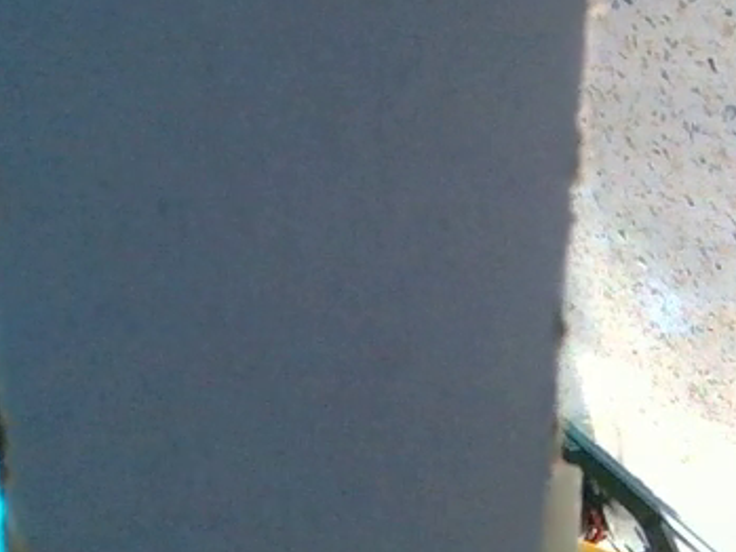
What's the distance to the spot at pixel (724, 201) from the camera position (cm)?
around 21.8 centimeters
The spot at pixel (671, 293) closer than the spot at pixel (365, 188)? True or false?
false
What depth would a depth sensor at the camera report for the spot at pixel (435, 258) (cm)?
around 4.7 centimeters
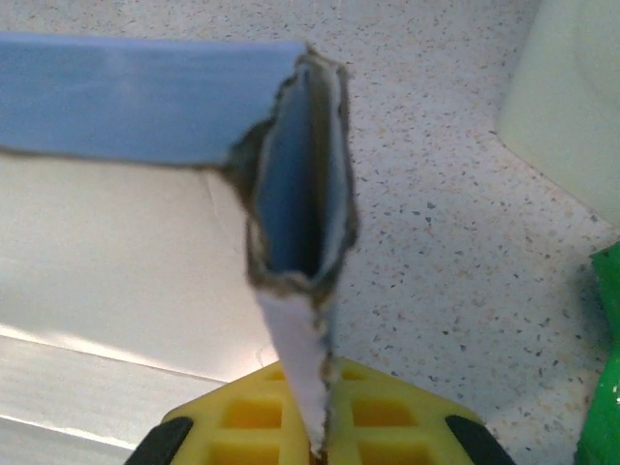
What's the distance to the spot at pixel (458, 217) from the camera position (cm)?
around 18.8 centimeters
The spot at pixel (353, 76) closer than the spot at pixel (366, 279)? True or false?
false
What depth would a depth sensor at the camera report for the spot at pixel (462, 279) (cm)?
around 17.0 centimeters
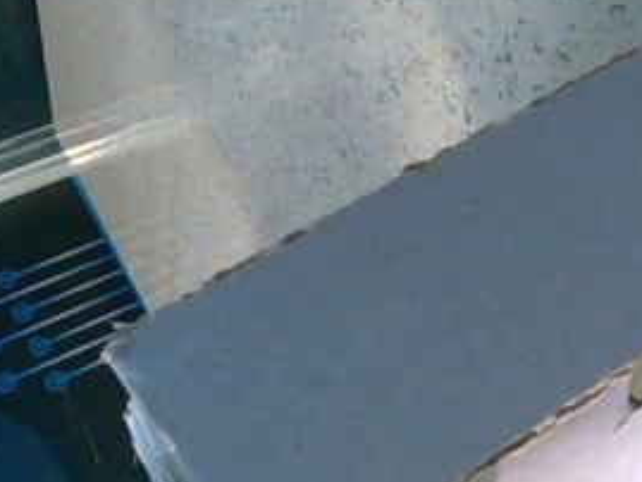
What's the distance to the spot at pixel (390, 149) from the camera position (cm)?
around 30.9 centimeters
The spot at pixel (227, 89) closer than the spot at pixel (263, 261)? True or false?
false
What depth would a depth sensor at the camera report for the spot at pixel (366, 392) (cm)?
around 8.2 centimeters
